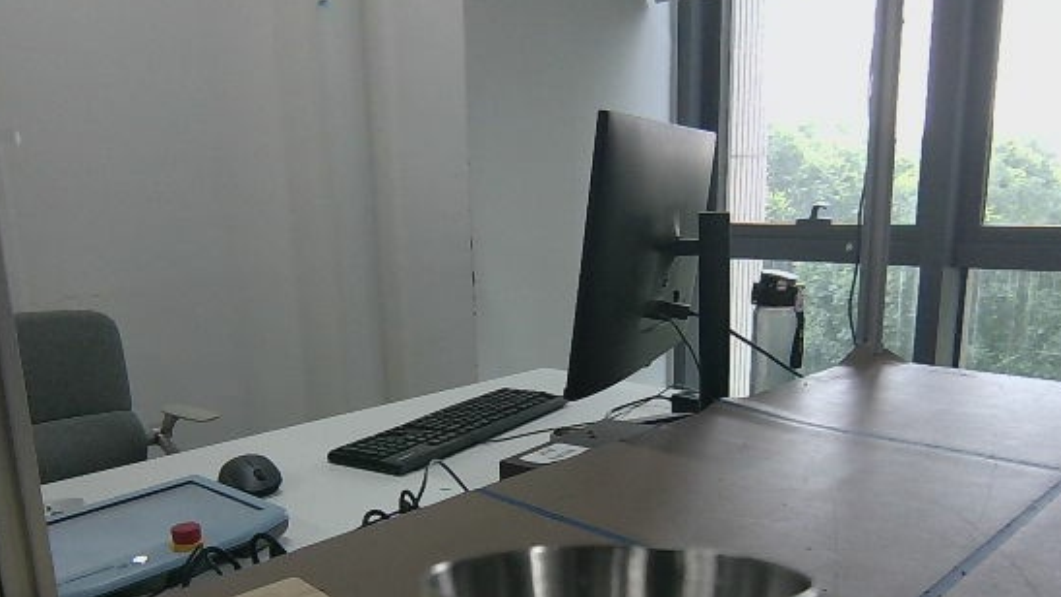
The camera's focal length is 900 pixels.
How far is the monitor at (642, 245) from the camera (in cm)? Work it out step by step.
Physical span ≈ 31.4 cm
Opposite edges: (628, 377), (657, 123)
Span in pixels = √((657 − 628)² + (377 − 123)²) = 256 px
Distance from the camera = focal length × physical span / span in pixels = 900 × 31.4 / 256 = 110.4 cm
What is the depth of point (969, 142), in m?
2.487
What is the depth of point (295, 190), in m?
2.804
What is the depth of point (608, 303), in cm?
104.8
